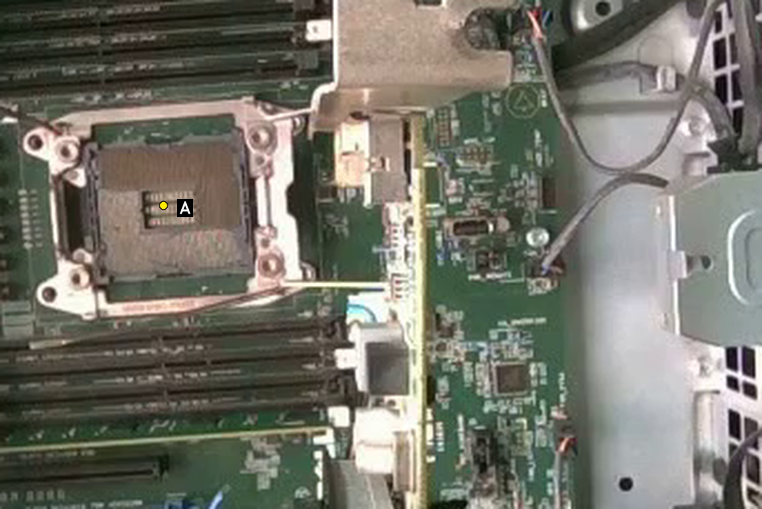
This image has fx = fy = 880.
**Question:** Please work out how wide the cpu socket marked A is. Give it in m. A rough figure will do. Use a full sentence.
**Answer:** The cpu socket marked A is roughly 0.09 meters across.

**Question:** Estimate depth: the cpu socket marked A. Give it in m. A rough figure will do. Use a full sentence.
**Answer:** By my estimate, the cpu socket marked A is 0.32 meters from the camera.

